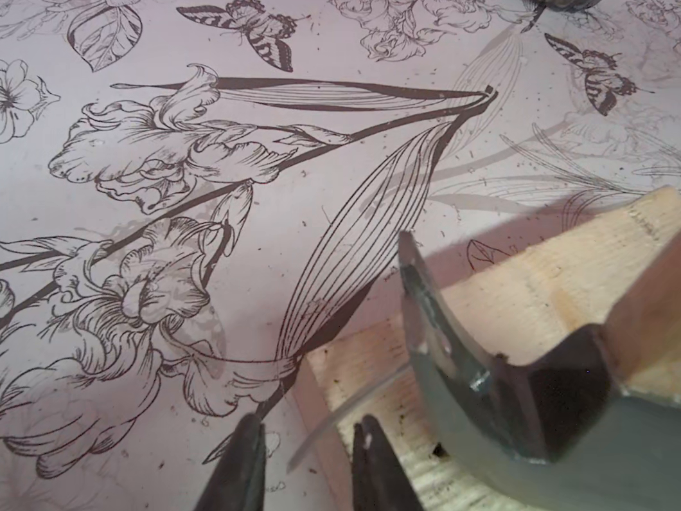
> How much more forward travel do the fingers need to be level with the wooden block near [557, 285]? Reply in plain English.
Ignoring sideways offset, the wooden block near [557, 285] is ahead of the fingertips along the gripper's axis by 0.075 meters.
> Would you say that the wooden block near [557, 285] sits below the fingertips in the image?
No.
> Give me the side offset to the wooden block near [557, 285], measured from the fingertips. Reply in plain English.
Relative to the jaws, the side-to-side position of the wooden block near [557, 285] is 0.097 meters to the right.
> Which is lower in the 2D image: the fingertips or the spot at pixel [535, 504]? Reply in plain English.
The spot at pixel [535, 504] is lower in the 2D image.
